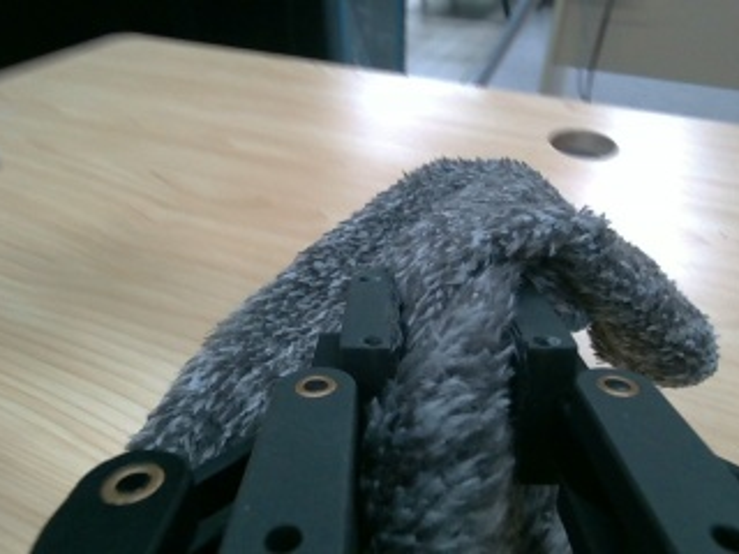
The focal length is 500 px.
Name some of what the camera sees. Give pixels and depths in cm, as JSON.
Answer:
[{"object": "cloth", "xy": [463, 312], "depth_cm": 7.9}]

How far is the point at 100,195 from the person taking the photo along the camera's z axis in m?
0.33

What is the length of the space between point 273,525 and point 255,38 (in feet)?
4.90

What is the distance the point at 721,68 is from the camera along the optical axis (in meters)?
1.28

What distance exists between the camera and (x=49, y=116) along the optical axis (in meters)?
0.43

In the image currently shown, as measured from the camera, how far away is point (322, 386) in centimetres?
7.3

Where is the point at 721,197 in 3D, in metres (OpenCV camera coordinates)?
(0.227, -0.051, 0.309)

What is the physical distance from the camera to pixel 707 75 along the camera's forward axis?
4.257 feet

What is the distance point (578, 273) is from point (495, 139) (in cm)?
30.6

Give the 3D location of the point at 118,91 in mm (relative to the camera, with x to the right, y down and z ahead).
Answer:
(-233, -174, 478)

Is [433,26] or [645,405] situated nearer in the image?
[645,405]

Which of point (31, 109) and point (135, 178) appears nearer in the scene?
point (135, 178)

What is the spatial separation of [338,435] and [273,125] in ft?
1.24

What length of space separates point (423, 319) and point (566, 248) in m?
0.03

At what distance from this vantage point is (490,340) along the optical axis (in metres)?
0.08

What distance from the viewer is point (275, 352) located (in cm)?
9.9

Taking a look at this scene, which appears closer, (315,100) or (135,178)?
(135,178)

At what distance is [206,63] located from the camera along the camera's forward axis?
0.53 meters
